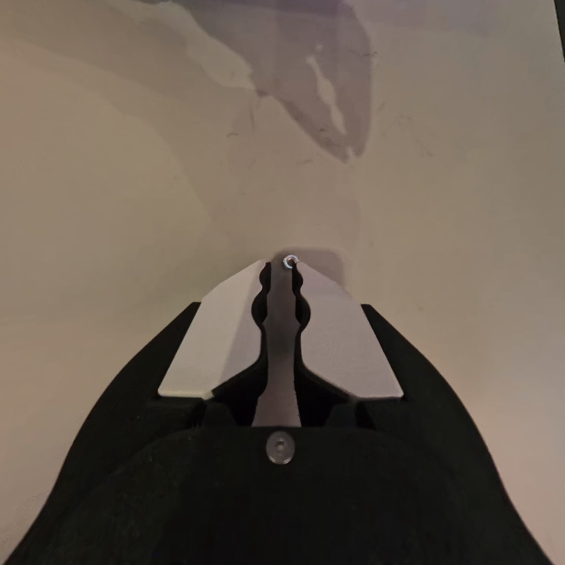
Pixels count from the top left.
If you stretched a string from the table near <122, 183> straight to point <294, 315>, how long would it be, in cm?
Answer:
14.4
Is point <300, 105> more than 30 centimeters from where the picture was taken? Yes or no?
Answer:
no
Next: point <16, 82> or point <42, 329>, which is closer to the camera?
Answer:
point <42, 329>
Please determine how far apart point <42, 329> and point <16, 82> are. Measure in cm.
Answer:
17.1
